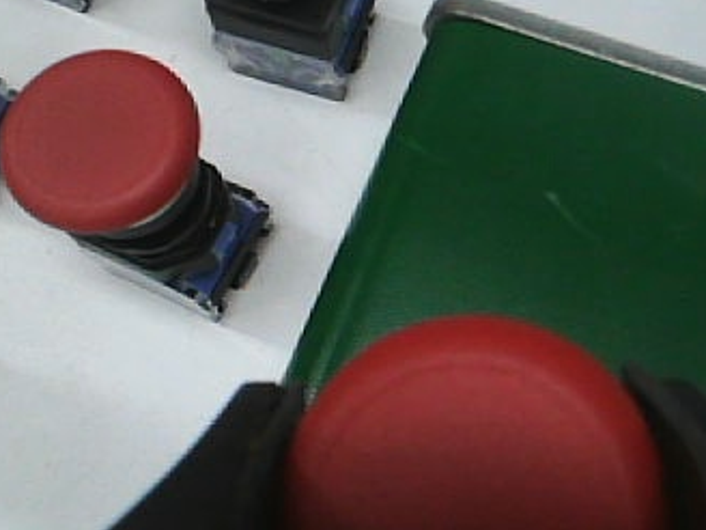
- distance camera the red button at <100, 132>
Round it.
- About 21 cm
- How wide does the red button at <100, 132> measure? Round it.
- About 4 cm
